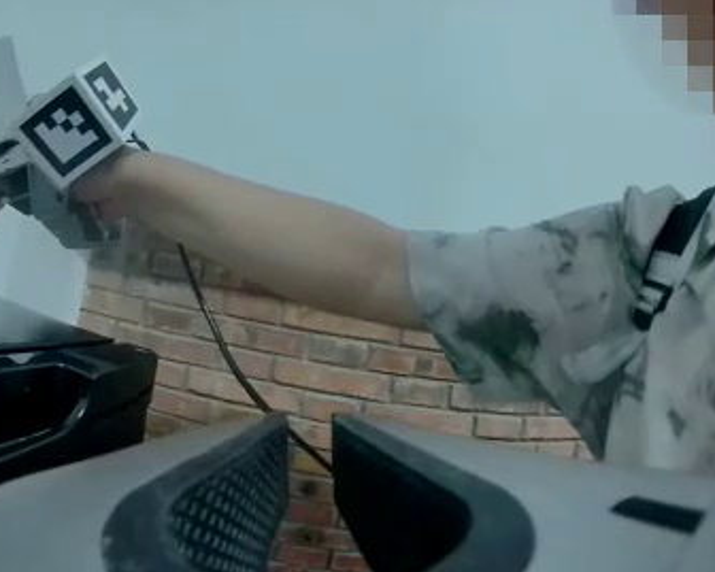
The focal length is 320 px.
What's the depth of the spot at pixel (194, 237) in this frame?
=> 23.4 cm
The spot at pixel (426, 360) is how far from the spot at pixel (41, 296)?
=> 80.5 cm
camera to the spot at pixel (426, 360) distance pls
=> 65.4 cm
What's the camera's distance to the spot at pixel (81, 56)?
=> 43.2 cm
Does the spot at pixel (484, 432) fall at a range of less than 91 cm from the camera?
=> yes
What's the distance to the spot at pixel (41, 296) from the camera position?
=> 47.4 cm
